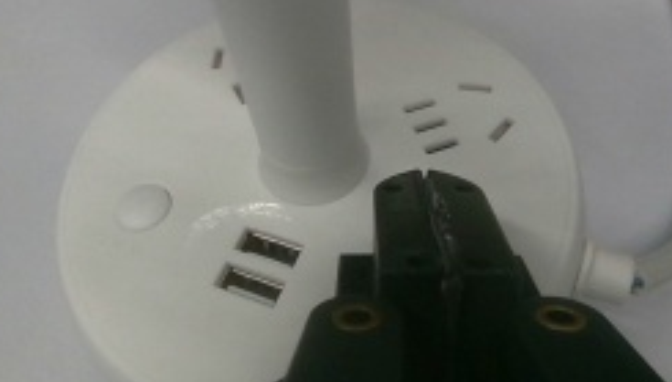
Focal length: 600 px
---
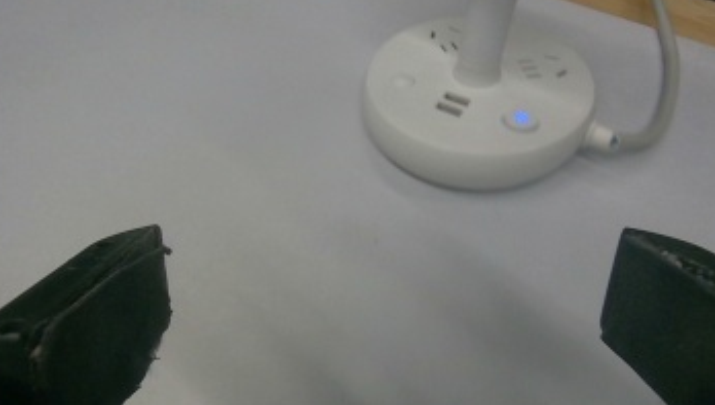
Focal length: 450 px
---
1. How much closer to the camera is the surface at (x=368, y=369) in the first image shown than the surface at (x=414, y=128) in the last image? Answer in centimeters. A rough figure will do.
15 cm
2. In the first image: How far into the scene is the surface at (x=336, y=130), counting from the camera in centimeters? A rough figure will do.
12 cm
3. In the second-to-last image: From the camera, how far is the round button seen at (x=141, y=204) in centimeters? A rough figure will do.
13 cm
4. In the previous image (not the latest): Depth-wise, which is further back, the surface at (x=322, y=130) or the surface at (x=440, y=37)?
The surface at (x=440, y=37)
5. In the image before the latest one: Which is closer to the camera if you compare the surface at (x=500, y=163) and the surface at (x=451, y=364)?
The surface at (x=451, y=364)
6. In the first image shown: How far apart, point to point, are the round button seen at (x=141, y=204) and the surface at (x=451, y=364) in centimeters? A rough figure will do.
8 cm
